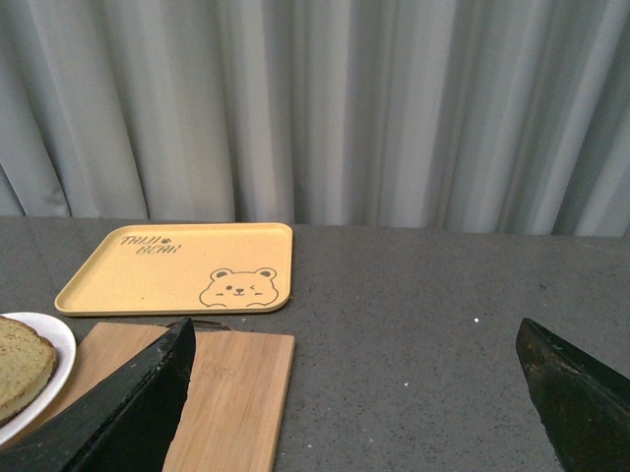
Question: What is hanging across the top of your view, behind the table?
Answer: A grey curtain

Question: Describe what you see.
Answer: A dark tabletop in front of a grey curtain holds a yellow tray with a bear drawing, a wooden board and a white plate with a round brown food on it, with two black gripper fingers in view.

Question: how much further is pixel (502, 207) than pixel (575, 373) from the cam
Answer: About 624 millimetres

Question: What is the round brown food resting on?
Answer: The round brown food is on a white plate.

